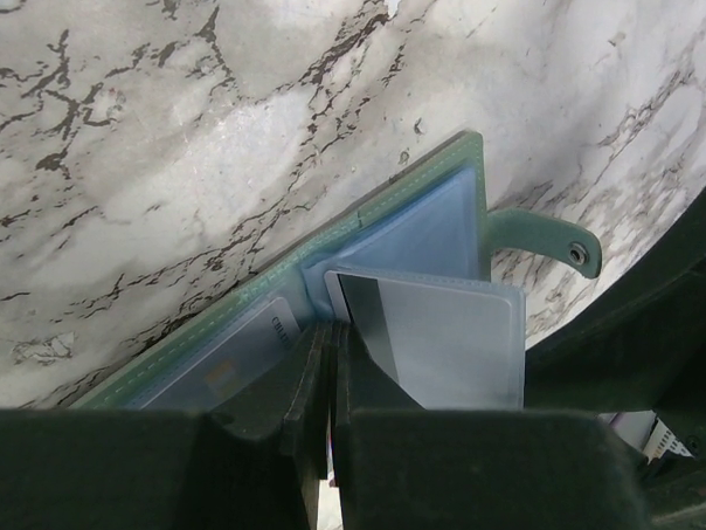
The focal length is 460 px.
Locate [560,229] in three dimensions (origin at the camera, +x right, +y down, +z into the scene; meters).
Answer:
(0.084, -0.014, 0.185)

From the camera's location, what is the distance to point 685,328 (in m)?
0.148

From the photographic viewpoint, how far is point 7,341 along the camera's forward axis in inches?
3.84

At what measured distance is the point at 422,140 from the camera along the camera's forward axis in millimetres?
153

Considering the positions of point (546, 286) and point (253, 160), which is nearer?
point (253, 160)

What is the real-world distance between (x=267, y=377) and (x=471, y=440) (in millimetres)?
71

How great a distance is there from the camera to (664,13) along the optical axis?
0.222 metres

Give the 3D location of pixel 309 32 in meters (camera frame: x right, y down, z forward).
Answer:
(-0.011, -0.057, 0.113)

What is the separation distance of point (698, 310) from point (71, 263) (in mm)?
179

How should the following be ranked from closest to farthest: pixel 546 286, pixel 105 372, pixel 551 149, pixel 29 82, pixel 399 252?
pixel 29 82 < pixel 105 372 < pixel 399 252 < pixel 551 149 < pixel 546 286

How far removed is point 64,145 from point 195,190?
28 mm

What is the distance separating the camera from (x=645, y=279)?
0.476 ft

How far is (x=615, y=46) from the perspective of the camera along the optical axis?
0.676ft

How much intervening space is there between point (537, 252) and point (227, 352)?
0.136m

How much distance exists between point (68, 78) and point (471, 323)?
10.5 centimetres

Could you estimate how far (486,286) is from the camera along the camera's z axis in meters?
0.116

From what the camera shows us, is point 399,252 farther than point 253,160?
Yes

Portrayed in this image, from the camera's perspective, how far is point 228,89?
10.6 centimetres

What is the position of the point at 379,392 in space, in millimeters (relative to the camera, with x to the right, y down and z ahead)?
(5, 25, 88)

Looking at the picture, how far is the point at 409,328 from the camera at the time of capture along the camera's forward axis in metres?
0.134

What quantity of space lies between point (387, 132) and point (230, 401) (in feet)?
0.307

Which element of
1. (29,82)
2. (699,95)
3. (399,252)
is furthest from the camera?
(699,95)

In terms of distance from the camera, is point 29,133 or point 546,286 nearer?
point 29,133
